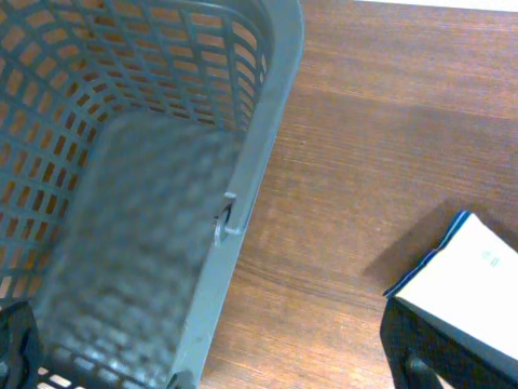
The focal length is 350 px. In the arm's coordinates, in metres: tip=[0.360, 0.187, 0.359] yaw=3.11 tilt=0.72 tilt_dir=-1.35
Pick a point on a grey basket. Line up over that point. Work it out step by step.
Grey basket: pixel (67, 150)
Where the gripper would land: (270, 287)
Offset right in the picture ≈ -0.255 m
Offset up in the picture ≈ 0.171 m
Picture right, in the arm's axes = (cos(yaw), sin(yaw)) = (cos(3.11), sin(3.11)) = (-1.000, 0.032)
Picture up, in the arm's axes = (-sin(yaw), cos(yaw)) = (-0.032, -1.000)
Move = offset right · picture right + offset up · picture up = -0.255 · (-1.000, 0.032) + 0.171 · (-0.032, -1.000) = (0.250, -0.179) m
Goal = tip + move = (0.360, 0.187) + (0.250, -0.179) = (0.610, 0.008) m
Length of the move = √(0.250² + (-0.179)²) = 0.307 m
Lined up before moving (within 0.02 m)? 0.307 ≥ 0.02, so no
